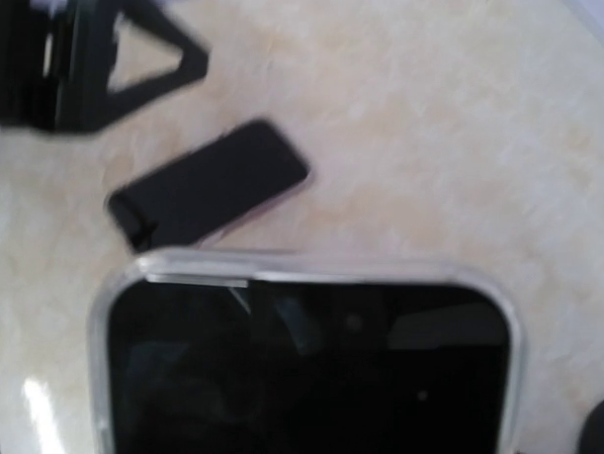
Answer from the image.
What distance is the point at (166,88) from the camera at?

20.6 centimetres

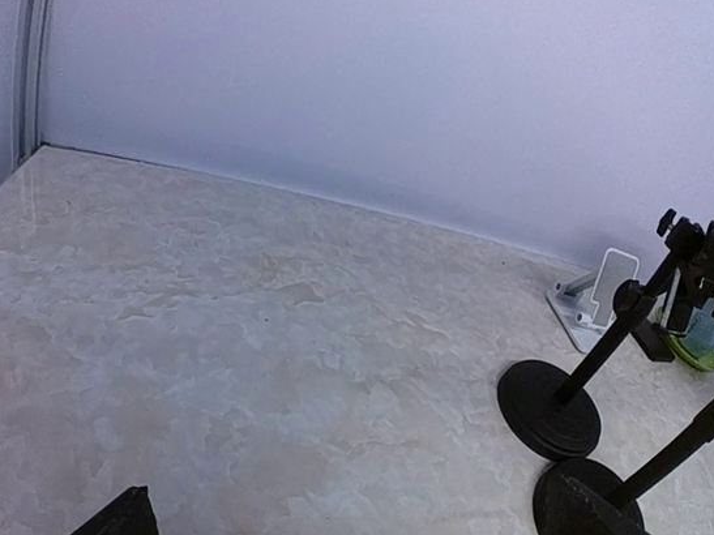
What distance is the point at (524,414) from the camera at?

35.9 centimetres

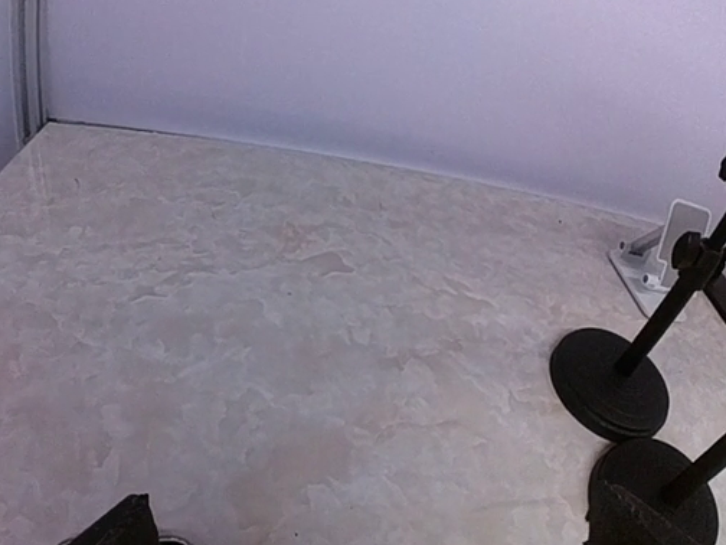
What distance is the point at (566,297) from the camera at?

46.3 centimetres

